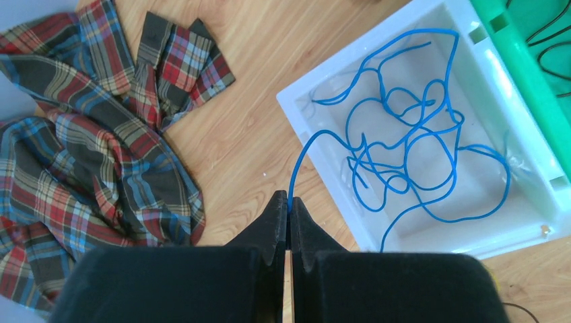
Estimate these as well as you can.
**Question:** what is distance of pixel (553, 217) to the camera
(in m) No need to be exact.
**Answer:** 0.17 m.

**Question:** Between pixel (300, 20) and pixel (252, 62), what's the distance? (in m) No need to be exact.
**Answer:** 0.06 m.

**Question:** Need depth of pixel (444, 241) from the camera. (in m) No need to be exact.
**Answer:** 0.22 m.

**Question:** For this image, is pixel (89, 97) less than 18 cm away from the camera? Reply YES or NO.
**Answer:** NO.

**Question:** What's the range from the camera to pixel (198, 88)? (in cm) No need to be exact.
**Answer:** 30 cm.

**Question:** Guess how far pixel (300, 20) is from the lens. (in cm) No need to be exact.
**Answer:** 26 cm.

